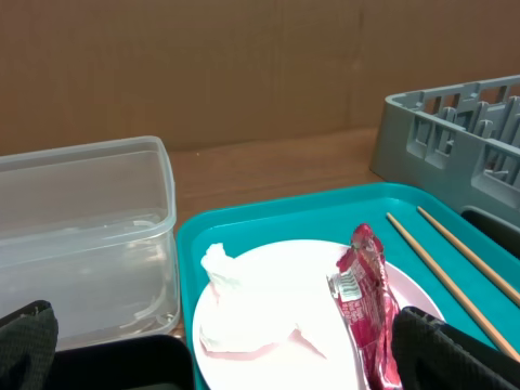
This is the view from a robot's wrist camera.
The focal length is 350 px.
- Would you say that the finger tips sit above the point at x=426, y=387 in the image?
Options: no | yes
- yes
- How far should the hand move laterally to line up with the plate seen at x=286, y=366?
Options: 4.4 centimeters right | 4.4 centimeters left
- 4.4 centimeters right
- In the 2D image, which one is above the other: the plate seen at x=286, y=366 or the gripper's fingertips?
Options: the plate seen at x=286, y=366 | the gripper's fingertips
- the gripper's fingertips
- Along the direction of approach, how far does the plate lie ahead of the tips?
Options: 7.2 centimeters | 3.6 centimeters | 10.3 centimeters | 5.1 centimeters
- 10.3 centimeters
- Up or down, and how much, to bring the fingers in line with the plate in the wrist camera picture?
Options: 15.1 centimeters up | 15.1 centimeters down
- 15.1 centimeters down
